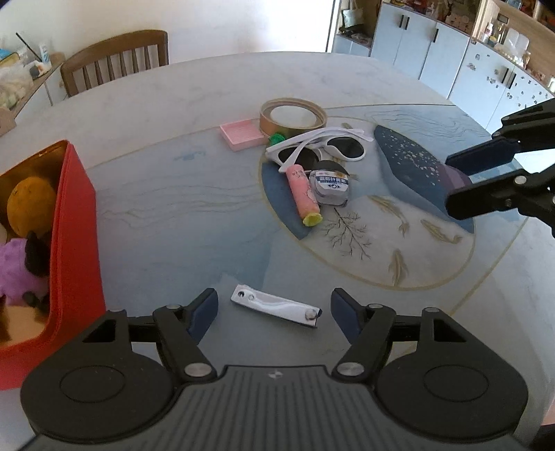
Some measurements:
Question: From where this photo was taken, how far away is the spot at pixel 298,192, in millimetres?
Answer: 207 millimetres from the camera.

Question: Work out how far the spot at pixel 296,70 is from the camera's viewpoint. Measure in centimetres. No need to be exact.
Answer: About 42 centimetres from the camera.

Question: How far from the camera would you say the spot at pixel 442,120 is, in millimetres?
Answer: The camera is 375 millimetres from the spot at pixel 442,120.

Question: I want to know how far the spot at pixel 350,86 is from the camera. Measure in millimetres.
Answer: Its depth is about 399 millimetres.

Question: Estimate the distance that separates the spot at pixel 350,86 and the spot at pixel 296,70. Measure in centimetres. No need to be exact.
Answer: It's about 10 centimetres.

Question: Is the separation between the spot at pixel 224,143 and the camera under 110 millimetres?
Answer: No

